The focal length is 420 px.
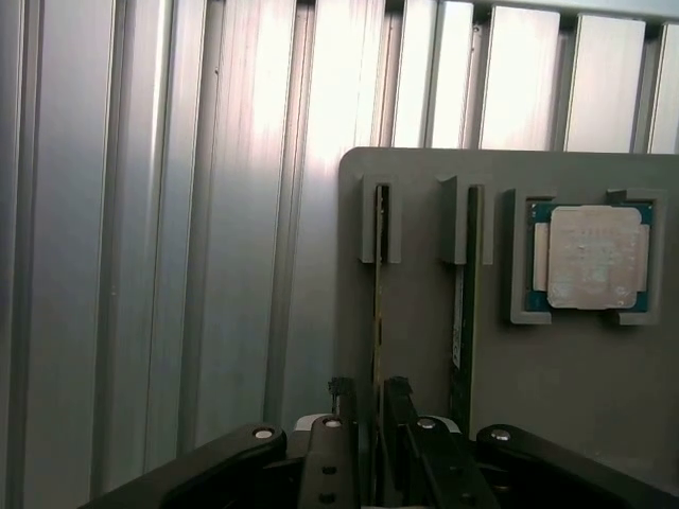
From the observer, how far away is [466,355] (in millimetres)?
167

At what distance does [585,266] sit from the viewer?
17.3 centimetres

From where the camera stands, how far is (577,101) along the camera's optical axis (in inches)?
7.49

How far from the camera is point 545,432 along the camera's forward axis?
0.190 metres

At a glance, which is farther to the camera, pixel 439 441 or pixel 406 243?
pixel 406 243

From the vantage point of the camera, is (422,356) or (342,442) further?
(422,356)

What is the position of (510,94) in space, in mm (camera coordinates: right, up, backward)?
(79, 75, -190)

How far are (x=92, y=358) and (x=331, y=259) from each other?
0.395ft

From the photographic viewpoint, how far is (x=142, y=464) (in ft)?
0.643

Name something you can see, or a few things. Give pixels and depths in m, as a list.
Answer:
- square silver processor chip (593,258): 0.172 m
- grey holder (423,212): 0.183 m

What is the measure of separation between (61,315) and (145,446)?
73 millimetres

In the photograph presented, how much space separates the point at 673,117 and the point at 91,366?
0.294 meters

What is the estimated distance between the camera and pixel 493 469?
3.61 inches

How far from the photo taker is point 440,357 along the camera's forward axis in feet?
0.608

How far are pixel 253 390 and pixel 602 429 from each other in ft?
0.532

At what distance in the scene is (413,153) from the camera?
0.184 meters

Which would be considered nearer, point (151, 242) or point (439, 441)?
point (439, 441)

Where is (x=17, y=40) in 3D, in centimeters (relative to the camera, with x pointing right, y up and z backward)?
(-14.2, 9.7, -18.4)
